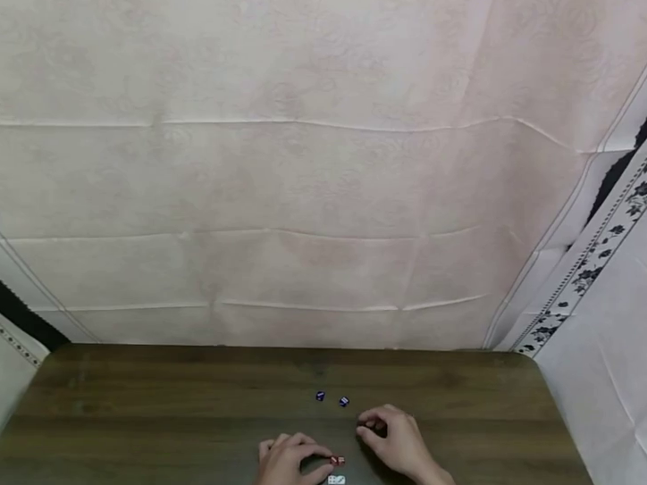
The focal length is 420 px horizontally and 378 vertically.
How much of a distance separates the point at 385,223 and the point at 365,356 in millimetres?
397

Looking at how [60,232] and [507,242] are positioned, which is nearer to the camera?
[60,232]

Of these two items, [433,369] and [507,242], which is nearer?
[507,242]

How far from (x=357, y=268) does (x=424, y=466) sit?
33.5 centimetres

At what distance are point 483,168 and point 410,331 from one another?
0.383 metres

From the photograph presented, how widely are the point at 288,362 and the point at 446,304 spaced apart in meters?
0.344

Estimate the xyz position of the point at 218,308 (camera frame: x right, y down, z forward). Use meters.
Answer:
(-0.192, 0.135, 0.773)

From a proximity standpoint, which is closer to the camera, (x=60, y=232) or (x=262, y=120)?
(x=262, y=120)

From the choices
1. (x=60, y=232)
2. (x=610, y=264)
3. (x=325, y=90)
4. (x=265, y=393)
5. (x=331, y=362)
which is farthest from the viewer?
(x=331, y=362)

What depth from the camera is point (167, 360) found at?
0.836 m

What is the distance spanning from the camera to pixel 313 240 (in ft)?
2.086

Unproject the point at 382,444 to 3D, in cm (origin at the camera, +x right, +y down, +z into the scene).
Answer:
(9.2, 34.9, 63.1)

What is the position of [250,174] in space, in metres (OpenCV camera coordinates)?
(-0.094, -0.097, 0.559)

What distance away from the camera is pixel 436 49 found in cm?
44.0

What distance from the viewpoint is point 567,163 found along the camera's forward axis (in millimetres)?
516

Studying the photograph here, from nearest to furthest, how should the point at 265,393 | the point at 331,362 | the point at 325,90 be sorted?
the point at 325,90, the point at 265,393, the point at 331,362

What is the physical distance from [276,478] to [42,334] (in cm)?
55.8

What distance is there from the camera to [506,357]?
0.879 meters

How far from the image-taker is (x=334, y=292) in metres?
0.720

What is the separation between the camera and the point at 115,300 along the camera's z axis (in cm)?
73.3

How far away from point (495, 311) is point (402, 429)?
332 millimetres

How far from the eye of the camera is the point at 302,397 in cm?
78.2

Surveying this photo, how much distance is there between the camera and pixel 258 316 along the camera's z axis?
78.7 cm
